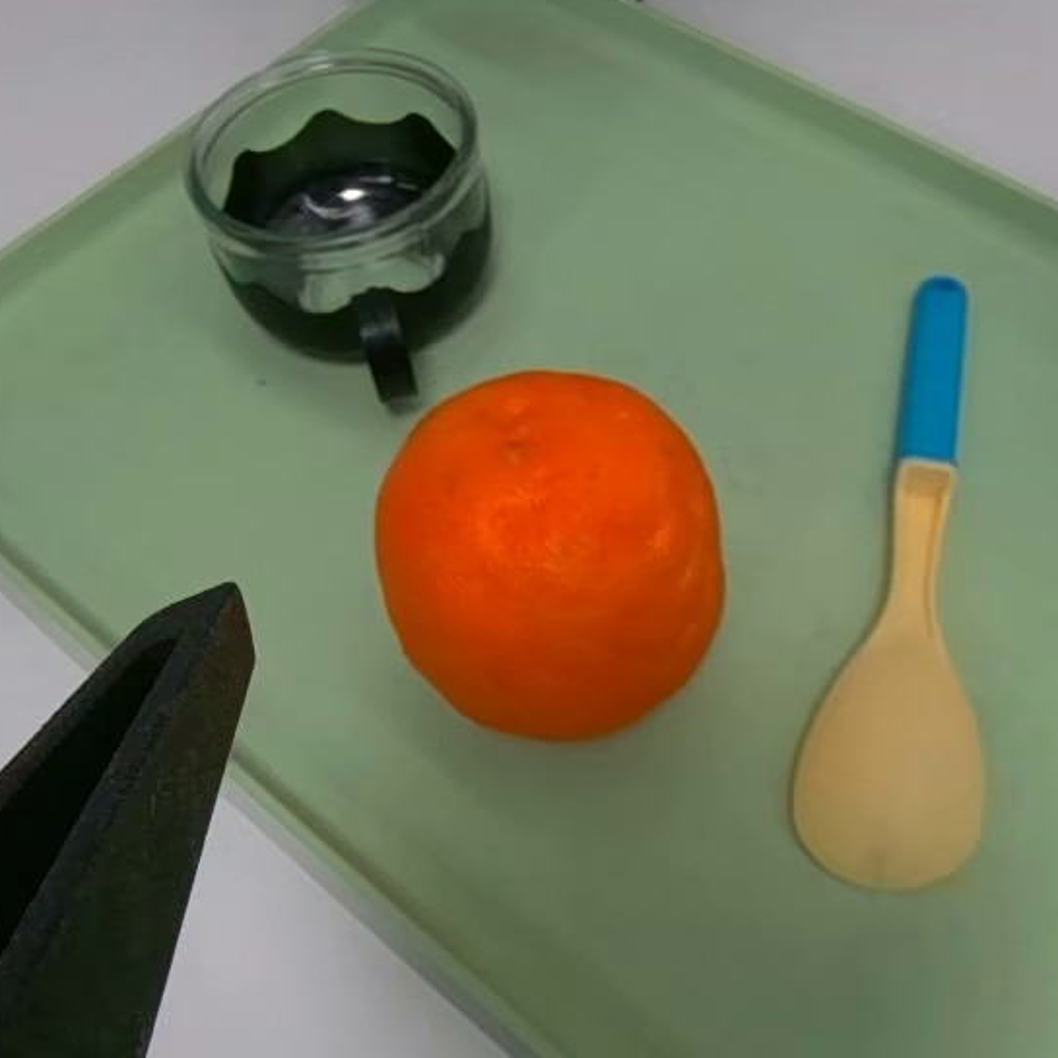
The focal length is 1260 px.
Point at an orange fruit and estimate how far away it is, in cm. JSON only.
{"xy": [552, 569], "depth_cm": 23.6}
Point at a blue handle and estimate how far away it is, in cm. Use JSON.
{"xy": [940, 307], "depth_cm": 33.9}
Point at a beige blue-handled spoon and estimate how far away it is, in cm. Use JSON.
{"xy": [888, 798], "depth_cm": 27.2}
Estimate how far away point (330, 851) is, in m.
0.276
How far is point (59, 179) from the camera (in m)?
0.401
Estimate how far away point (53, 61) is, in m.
0.432
